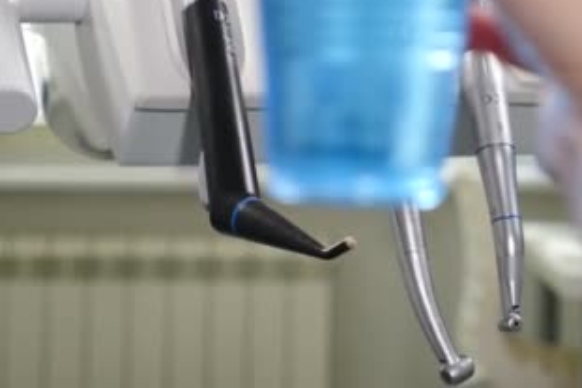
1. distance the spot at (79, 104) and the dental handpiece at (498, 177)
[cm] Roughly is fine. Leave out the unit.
20
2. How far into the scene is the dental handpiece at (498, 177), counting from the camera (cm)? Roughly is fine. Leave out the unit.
93
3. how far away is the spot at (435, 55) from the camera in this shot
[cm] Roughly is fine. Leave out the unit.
70
